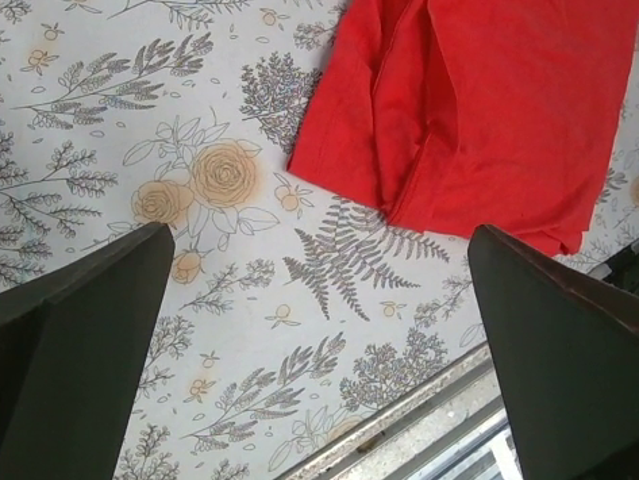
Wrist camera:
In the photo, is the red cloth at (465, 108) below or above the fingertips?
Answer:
Above.
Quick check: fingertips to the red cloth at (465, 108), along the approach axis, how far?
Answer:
About 17 cm.
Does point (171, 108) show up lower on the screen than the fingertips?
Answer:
No.
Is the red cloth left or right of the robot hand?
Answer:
Right.
